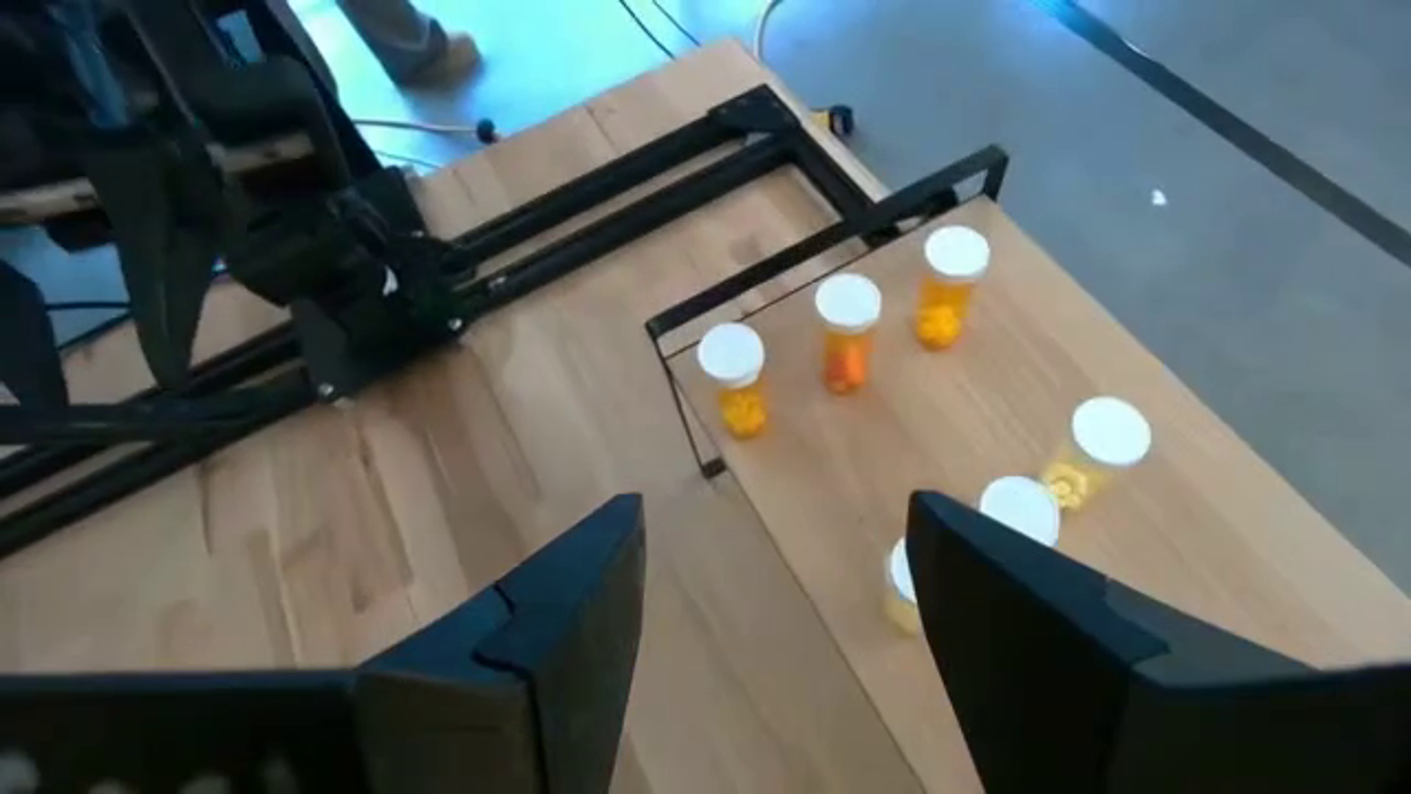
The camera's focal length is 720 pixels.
1. Does the white cap at pixel (1110, 422) come in wider than 0.05 meters? True or false?
false
2. Should the white cap at pixel (1110, 422) go left or right if it is to be horizontally centred in this photo?
left
3. quick one: does the yellow medicine bottle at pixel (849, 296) move right or left to get to the white cap at pixel (1110, 422)?
right
4. If the robot picked up the white cap at pixel (1110, 422) and carried it over to the yellow medicine bottle, would it move up or down in the image?
up
